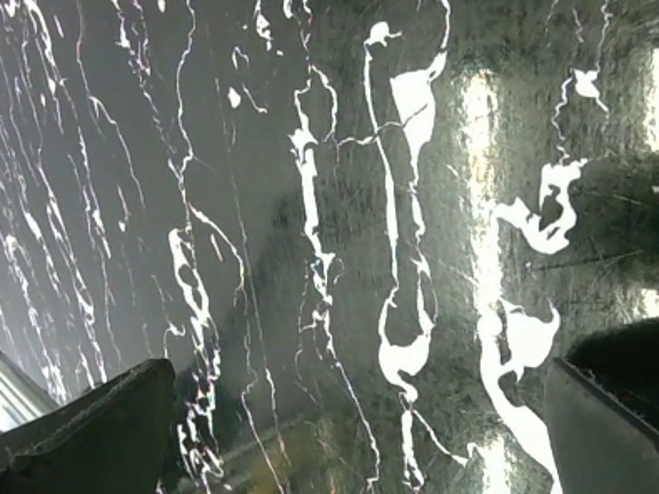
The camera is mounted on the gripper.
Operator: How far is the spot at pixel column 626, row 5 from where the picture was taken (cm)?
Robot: roughly 11.5 cm
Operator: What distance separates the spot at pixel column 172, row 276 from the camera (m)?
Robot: roughly 0.300 m
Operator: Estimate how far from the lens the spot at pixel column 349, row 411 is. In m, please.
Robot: roughly 0.221 m
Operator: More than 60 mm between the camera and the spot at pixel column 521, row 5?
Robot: yes
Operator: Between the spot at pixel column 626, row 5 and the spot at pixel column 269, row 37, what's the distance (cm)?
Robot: roughly 10.8 cm
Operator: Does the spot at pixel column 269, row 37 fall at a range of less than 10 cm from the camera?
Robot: no
